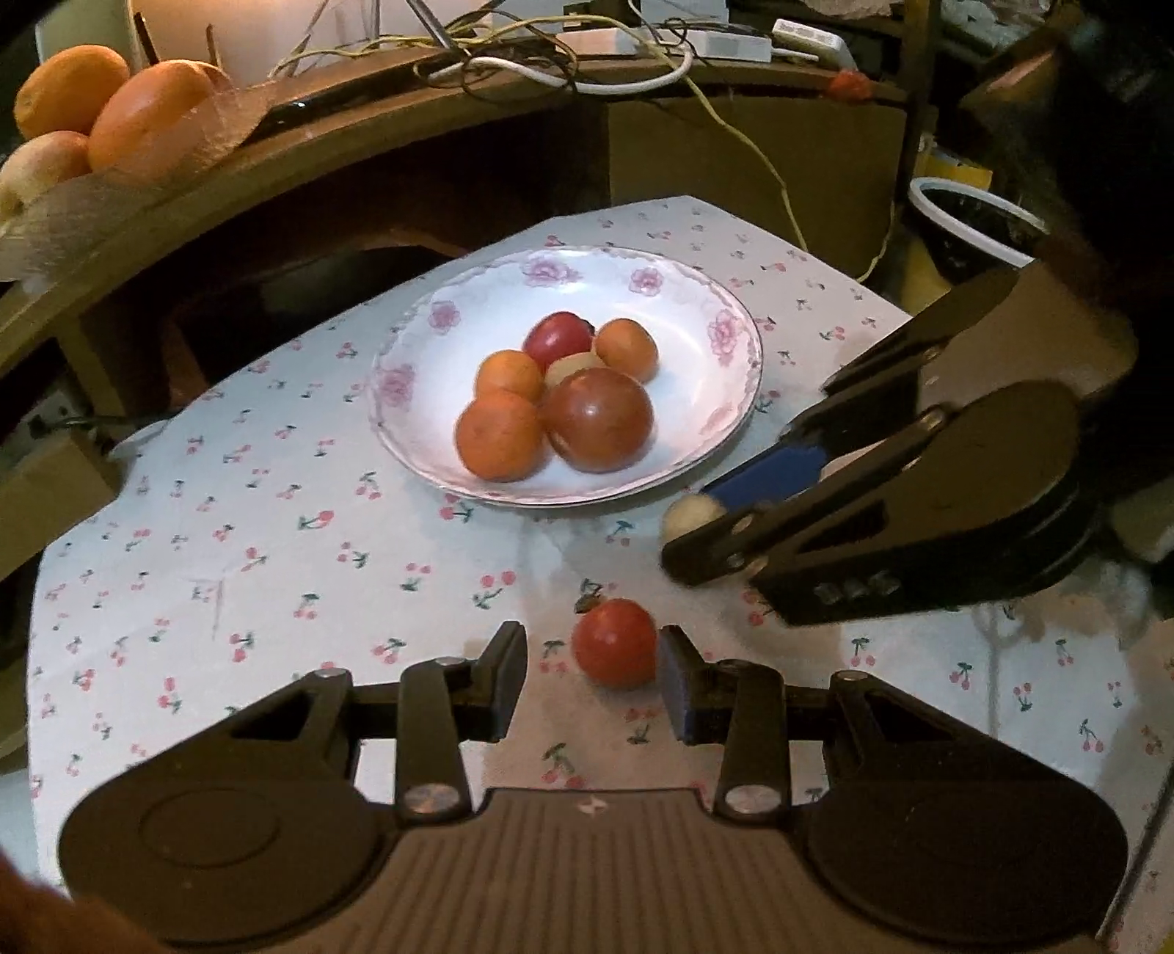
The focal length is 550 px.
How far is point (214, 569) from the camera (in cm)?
21.3
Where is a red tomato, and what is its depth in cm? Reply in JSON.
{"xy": [614, 643], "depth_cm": 16.7}
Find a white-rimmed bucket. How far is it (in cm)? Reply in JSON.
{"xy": [968, 213], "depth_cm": 55.0}
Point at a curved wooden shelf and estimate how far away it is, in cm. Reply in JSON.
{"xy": [382, 147], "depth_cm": 26.3}
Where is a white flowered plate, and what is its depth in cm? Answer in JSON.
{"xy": [704, 309], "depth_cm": 26.4}
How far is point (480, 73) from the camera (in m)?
0.296
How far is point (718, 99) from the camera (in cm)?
35.8
